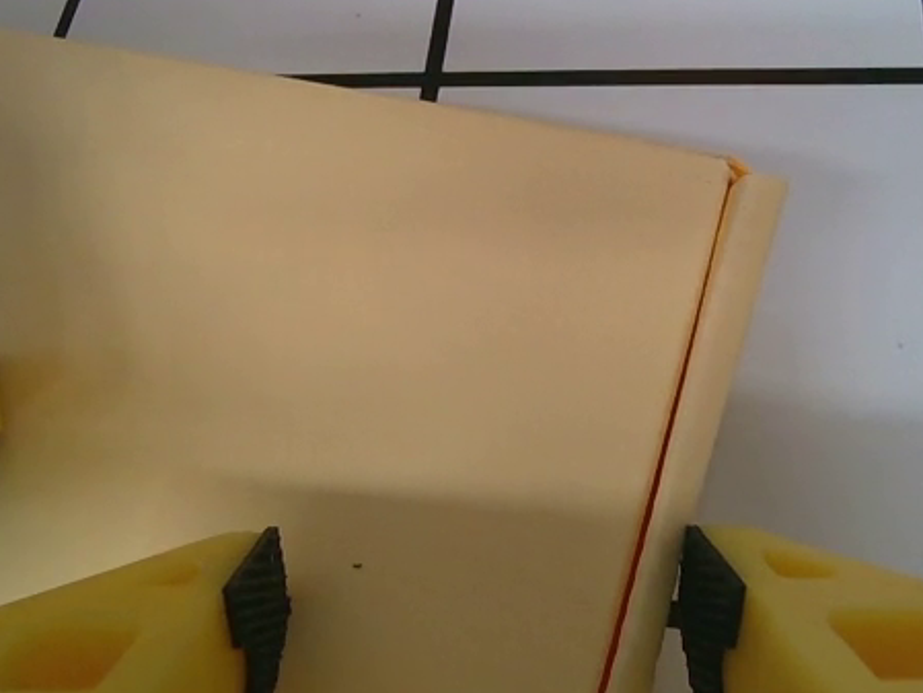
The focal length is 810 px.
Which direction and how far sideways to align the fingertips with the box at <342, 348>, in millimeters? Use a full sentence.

The arm's lateral step to align the jaws with the box at <342, 348> is 19 millimeters to the left.

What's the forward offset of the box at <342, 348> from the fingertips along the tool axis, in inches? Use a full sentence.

The remaining forward travel before the fingers are even with the box at <342, 348> is 1.0 inches.

